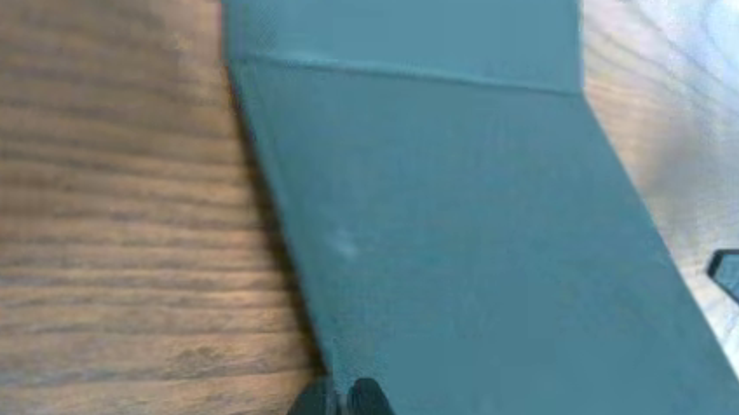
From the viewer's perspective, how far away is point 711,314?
17.55 inches

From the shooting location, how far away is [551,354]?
0.184 m

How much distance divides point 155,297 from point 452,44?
146 millimetres

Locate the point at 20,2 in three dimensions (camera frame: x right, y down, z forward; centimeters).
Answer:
(-7.6, -4.5, 11.8)

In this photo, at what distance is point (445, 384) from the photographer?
0.151 metres

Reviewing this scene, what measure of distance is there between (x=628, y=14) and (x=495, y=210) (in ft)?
0.679

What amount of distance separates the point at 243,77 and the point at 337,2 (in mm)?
45

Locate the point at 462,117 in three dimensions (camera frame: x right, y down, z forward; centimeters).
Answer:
(3.5, -3.4, 21.8)

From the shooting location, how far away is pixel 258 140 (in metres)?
0.159

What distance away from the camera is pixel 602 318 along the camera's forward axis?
8.34 inches

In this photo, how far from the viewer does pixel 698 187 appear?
42.7 cm

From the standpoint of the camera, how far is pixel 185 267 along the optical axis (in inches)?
5.76

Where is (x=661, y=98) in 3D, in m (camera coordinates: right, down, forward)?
(0.188, -0.070, 0.374)

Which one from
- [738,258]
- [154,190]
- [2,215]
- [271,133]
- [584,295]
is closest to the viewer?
[2,215]

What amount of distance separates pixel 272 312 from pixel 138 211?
0.050m

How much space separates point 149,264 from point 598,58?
267 mm

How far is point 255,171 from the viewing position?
16.1 cm

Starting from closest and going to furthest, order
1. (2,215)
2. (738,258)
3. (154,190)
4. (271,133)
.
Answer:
1. (2,215)
2. (154,190)
3. (271,133)
4. (738,258)

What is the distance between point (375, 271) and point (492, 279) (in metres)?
0.047

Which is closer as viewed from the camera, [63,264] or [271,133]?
[63,264]

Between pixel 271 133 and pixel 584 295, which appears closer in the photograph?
pixel 271 133

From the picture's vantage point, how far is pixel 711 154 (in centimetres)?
44.9

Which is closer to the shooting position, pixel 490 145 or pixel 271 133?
pixel 271 133
